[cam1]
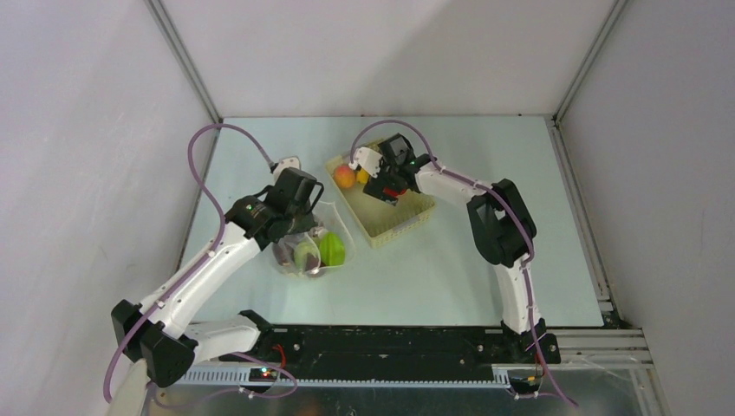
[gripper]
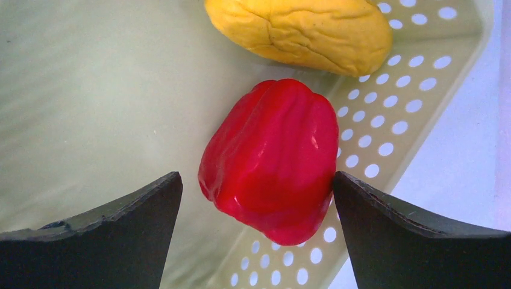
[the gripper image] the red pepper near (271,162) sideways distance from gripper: 0.3 inches right
